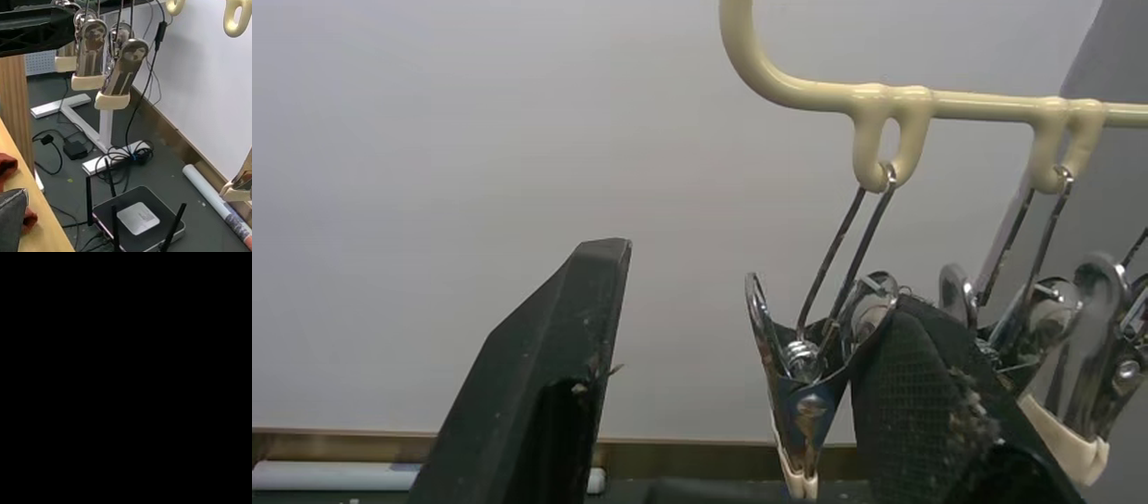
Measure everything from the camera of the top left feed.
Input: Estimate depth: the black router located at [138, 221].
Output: Its depth is about 1.094 m.
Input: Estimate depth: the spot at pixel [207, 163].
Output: Its depth is about 1.295 m.
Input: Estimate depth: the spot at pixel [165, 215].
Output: Its depth is about 1.120 m.
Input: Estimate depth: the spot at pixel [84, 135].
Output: Its depth is about 1.444 m.
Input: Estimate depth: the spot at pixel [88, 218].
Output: Its depth is about 1.086 m.
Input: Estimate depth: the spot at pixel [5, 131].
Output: Its depth is about 0.486 m.
